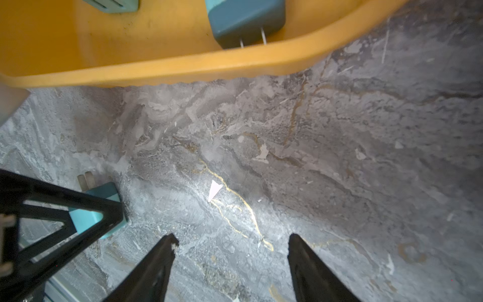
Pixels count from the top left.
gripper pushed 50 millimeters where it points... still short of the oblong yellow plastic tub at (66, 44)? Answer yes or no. Yes
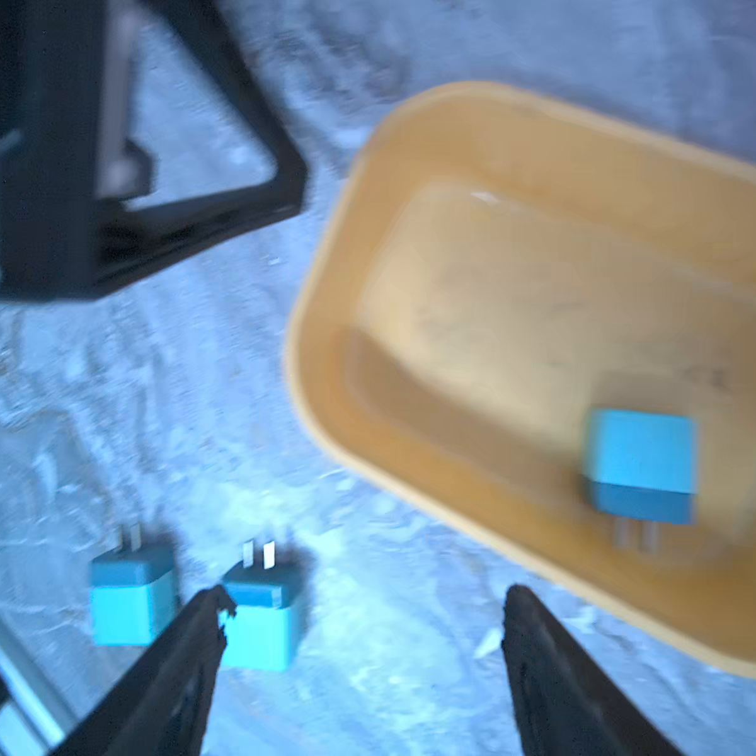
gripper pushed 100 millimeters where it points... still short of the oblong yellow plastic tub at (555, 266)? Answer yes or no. Yes
